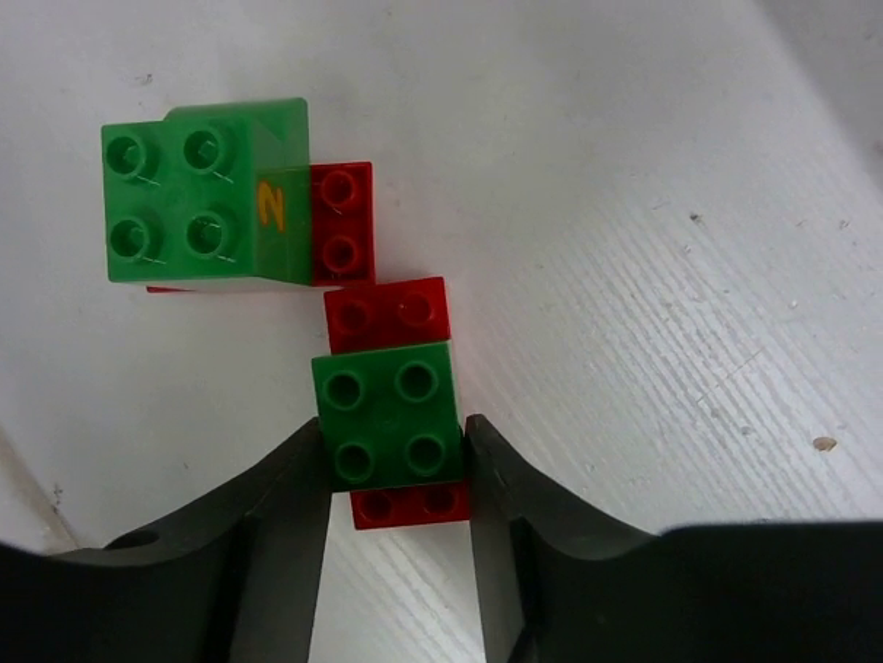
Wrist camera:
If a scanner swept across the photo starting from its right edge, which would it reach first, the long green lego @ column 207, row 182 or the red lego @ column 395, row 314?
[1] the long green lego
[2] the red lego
[2] the red lego
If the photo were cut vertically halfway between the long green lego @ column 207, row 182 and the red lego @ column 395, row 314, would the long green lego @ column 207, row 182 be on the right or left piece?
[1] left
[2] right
[1] left
